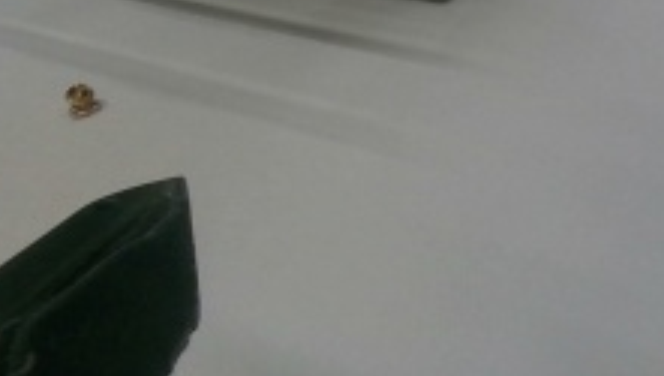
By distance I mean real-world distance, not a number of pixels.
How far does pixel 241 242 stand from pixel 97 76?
5.68 inches

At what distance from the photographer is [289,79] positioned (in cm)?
30.0

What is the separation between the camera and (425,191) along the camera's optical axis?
23.1cm

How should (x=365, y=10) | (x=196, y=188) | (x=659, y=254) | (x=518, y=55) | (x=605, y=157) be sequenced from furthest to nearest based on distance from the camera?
(x=365, y=10) > (x=518, y=55) > (x=196, y=188) > (x=605, y=157) > (x=659, y=254)

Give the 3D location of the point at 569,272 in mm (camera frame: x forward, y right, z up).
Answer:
(193, 73, -26)

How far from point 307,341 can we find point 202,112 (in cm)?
13.2

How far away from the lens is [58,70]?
335 mm

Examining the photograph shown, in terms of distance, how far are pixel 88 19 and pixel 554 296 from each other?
29.7cm

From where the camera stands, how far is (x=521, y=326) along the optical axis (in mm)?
182

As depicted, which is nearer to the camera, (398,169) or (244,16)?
(398,169)

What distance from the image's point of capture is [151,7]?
37.7 centimetres

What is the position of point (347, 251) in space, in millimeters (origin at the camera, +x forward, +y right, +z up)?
(216, 6, -20)

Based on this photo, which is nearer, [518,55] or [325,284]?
[325,284]

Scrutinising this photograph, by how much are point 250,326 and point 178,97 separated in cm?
13.6

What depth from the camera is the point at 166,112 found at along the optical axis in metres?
0.294

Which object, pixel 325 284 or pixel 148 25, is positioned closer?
pixel 325 284

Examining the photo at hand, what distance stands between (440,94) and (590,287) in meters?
0.115

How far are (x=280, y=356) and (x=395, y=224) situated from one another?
0.059m

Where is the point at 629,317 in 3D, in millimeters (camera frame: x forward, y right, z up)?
(177, 85, -37)

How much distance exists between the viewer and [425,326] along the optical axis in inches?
7.42

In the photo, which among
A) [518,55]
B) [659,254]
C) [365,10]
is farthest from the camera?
[365,10]

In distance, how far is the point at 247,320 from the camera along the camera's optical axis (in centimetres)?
20.2

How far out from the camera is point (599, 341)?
17.4 cm
